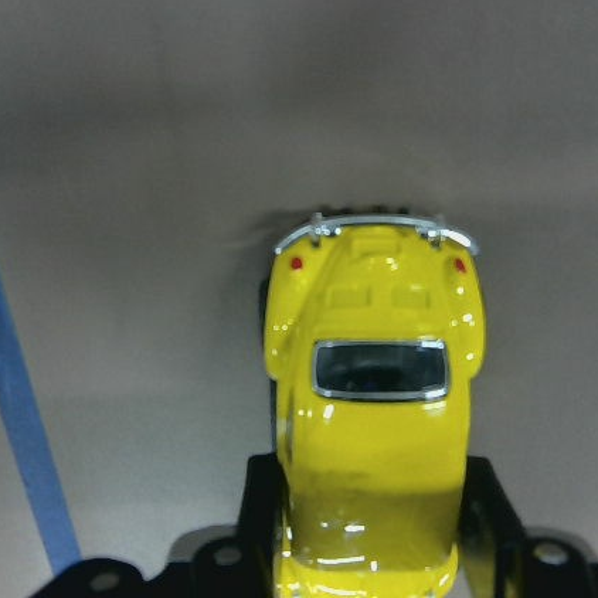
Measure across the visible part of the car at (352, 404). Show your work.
Physical size ≈ 4.0 cm
Opposite edges: (274, 405), (470, 403)
Size in pixels = √((470 − 274)² + (405 − 403)²) = 196 px
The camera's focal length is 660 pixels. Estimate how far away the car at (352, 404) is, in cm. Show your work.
Distance = focal length × physical size ÷ size in pixels = 660 × 4.0 ÷ 196 = 13.5 cm
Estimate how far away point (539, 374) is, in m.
0.162
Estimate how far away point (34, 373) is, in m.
0.164
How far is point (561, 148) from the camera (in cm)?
13.8
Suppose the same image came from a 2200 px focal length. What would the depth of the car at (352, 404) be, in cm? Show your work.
Distance = focal length × physical size ÷ size in pixels = 2200 × 4.0 ÷ 196 = 44.9 cm
